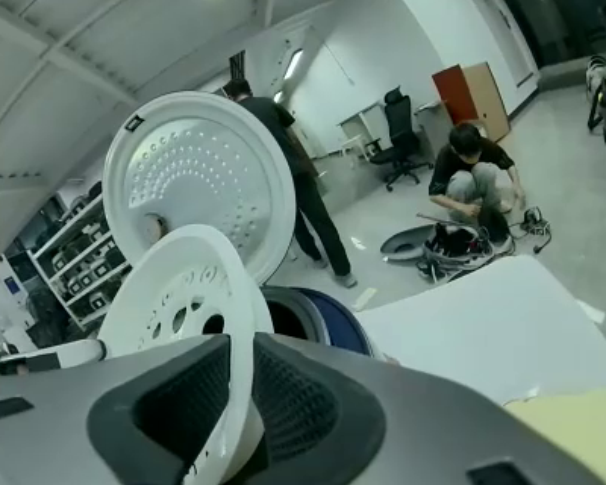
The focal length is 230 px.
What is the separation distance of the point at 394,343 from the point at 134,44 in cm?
291.2

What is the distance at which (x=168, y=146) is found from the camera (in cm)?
22.8

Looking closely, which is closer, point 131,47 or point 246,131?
point 246,131

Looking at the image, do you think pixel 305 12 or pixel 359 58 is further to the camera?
pixel 359 58

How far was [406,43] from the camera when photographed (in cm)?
219.8

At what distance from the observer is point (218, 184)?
24.6cm

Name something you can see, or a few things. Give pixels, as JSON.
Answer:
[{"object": "yellow sponge", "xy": [565, 422]}]

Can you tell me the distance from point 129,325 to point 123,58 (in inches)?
111.37

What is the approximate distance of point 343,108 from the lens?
4082mm

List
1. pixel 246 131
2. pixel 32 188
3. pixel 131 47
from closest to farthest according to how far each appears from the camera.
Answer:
pixel 246 131, pixel 131 47, pixel 32 188

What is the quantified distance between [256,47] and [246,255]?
13.354 feet

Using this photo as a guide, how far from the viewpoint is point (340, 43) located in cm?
300.7

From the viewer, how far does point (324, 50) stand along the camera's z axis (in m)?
3.373

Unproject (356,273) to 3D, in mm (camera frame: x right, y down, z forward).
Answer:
(426, 245, 1854)

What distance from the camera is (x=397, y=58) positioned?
2471 mm

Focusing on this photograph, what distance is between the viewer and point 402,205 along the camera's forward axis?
236.1cm

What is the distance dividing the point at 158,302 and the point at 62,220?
11.519 feet

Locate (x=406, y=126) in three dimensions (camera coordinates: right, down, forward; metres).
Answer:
(1.318, -1.357, 2.591)
